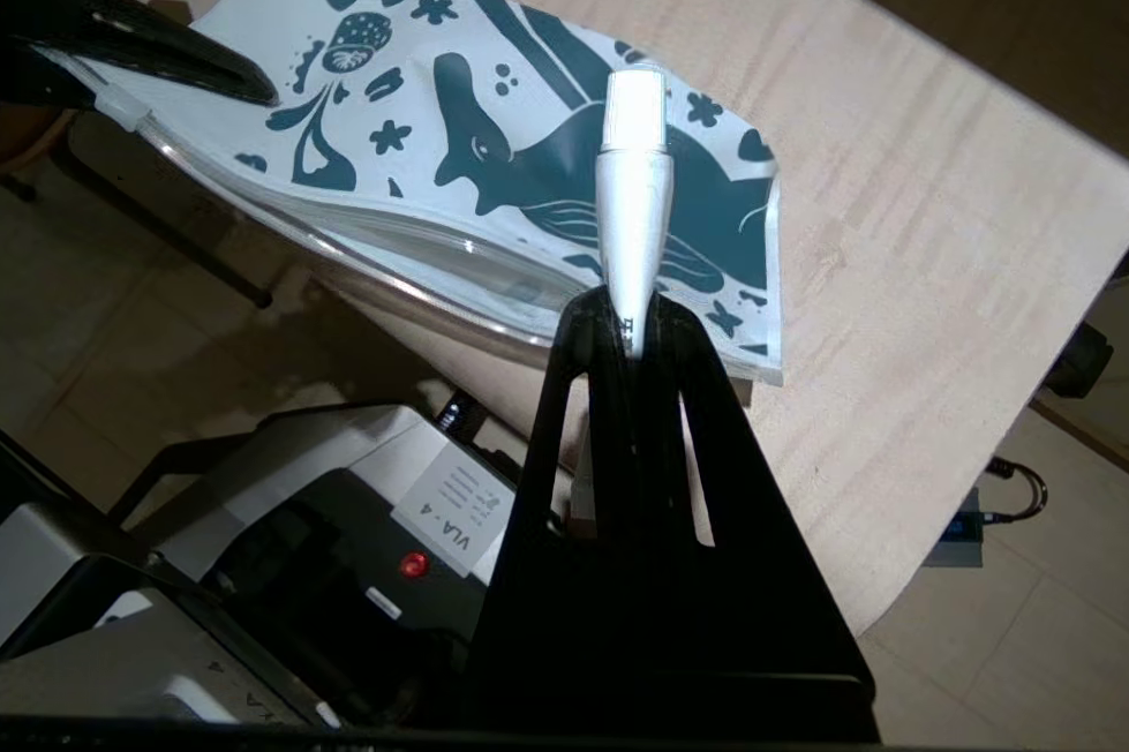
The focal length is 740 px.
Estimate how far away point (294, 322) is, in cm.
106.7
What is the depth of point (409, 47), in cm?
23.5
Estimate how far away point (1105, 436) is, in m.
0.96
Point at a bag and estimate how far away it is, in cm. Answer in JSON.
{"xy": [469, 141], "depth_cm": 22.2}
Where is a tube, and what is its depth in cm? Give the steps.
Location: (634, 177)
Edge pixels: (634, 68), (634, 356)
Apparent span = 356 - 68 = 288 px
Physical span ≈ 4.5 cm
Distance from the camera = focal length * physical span / apparent span = 740 * 4.5 / 288 = 11.6 cm
